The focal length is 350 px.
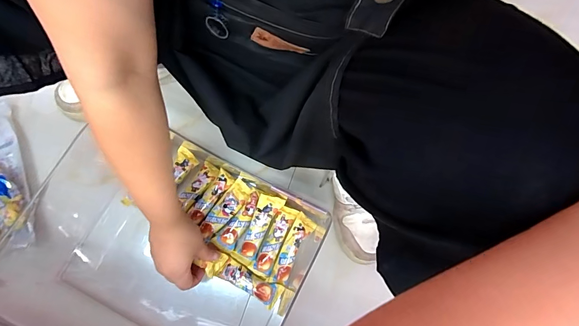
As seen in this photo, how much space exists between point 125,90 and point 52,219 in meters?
0.335

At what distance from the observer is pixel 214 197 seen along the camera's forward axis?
1.727ft

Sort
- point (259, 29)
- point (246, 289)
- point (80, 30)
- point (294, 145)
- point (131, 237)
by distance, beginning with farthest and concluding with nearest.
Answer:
point (131, 237), point (246, 289), point (294, 145), point (259, 29), point (80, 30)

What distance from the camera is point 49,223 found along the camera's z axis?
0.520 metres

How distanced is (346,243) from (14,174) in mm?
524

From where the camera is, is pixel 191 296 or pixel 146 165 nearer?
pixel 146 165

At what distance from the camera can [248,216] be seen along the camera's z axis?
52.2cm

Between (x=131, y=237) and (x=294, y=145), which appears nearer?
(x=294, y=145)

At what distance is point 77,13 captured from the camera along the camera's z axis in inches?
9.32

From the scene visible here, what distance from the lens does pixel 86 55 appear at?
261 mm

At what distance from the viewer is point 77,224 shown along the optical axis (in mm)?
526

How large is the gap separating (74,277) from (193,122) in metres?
0.301

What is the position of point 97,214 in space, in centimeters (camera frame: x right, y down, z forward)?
(-30.1, 8.0, 54.0)

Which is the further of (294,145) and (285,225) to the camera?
(285,225)

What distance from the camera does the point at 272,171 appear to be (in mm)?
577

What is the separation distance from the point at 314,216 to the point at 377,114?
0.278 metres

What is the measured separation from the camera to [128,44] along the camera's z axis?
27.4 centimetres

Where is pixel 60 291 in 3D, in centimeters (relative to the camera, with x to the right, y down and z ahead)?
(-32.0, 17.9, 48.2)

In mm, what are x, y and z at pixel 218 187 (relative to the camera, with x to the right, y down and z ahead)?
(-109, 37, 527)

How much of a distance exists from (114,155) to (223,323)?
0.320m

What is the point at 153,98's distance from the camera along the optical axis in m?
0.328

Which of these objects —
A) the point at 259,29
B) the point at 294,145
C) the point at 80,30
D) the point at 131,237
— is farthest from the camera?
the point at 131,237

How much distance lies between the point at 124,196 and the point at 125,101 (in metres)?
0.291
